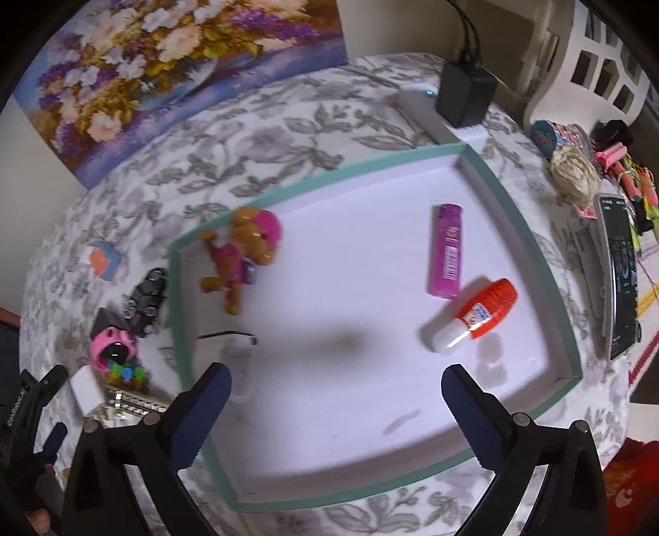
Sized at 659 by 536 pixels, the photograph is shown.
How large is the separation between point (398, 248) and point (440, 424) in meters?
0.139

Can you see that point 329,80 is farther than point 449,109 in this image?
Yes

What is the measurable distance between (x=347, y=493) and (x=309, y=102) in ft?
1.343

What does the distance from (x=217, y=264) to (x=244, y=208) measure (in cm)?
4.6

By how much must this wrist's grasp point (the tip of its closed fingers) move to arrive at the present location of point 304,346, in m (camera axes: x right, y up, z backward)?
(-0.023, -0.004, -0.052)

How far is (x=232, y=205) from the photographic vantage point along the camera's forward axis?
0.755 ft

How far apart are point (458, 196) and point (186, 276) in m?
0.260

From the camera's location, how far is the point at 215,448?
0.167m

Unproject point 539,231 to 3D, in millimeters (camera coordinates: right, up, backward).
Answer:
(202, 58, -183)

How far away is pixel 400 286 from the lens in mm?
185

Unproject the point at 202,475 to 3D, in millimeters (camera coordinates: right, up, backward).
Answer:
(-119, -167, -161)

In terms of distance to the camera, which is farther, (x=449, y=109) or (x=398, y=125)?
(x=398, y=125)

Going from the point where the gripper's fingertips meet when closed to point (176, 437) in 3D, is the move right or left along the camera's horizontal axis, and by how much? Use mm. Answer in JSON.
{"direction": "left", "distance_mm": 50}

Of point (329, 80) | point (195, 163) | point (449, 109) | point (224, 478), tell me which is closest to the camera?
point (224, 478)

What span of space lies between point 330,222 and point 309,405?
14.5 cm

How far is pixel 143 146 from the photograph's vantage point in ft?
1.032

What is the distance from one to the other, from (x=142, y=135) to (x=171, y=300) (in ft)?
1.248

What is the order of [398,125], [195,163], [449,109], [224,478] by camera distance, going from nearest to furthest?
[224,478], [449,109], [398,125], [195,163]

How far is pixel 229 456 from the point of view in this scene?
0.164 meters

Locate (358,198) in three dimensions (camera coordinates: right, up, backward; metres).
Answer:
(0.021, 0.081, -0.211)

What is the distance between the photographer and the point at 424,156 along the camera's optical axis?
0.194 m

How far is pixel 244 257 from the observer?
0.600ft

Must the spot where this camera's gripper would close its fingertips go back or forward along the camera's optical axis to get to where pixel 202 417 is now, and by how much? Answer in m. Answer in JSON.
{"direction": "back", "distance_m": 0.054}

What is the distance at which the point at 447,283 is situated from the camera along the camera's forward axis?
0.171 meters

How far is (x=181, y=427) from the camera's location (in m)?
0.061

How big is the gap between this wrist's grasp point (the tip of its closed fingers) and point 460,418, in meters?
0.069

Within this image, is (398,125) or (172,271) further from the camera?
(398,125)
